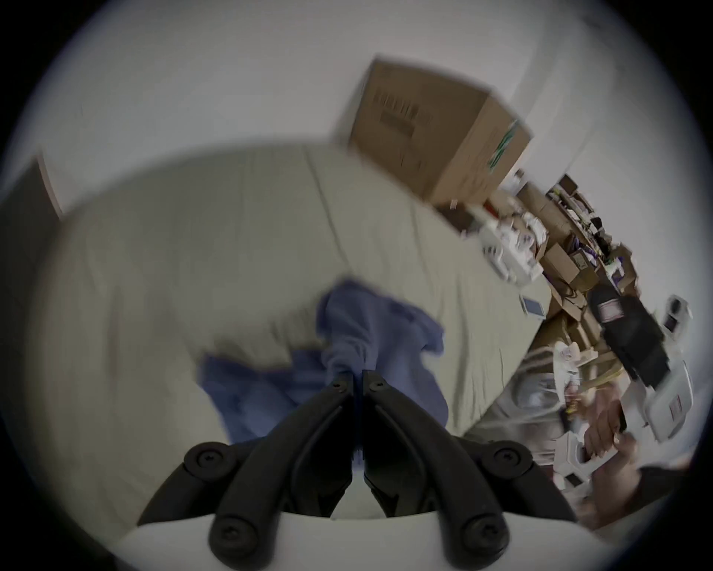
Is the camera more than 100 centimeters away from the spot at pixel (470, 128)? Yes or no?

no

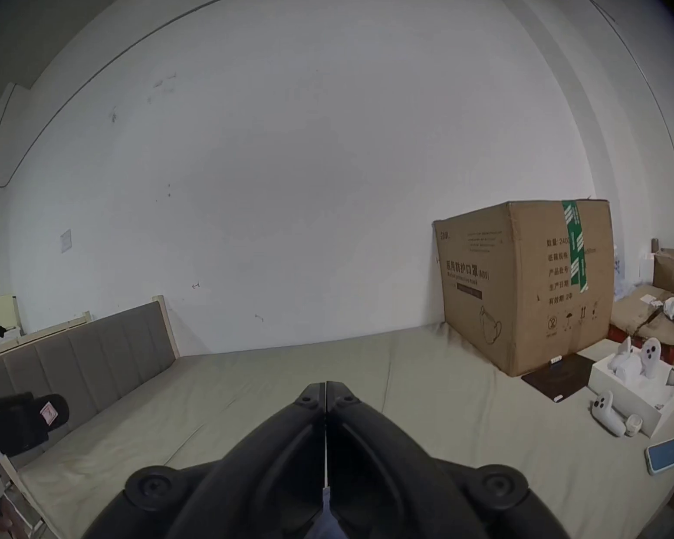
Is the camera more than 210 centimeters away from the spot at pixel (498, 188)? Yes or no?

no

